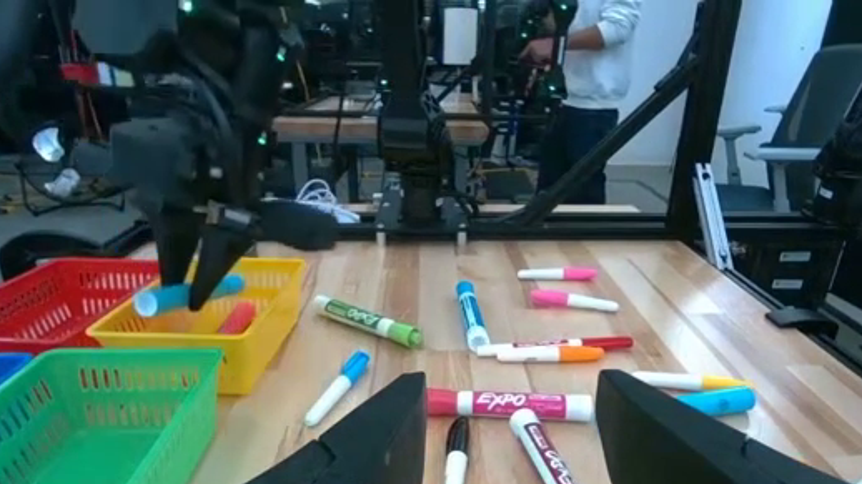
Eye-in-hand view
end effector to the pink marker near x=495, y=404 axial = 23 centimeters.
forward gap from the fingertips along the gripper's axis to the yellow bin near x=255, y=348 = 26 centimeters.
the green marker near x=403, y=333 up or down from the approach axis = Down.
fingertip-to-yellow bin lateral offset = Left by 16 centimeters.
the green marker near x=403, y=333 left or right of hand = Left.
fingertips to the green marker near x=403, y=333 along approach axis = 33 centimeters.
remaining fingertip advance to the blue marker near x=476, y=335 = 33 centimeters.
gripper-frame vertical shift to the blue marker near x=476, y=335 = Down by 13 centimeters.
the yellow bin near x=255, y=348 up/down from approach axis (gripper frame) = The gripper should go 11 centimeters down.
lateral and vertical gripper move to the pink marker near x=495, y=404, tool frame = Right by 1 centimeter; down by 14 centimeters.
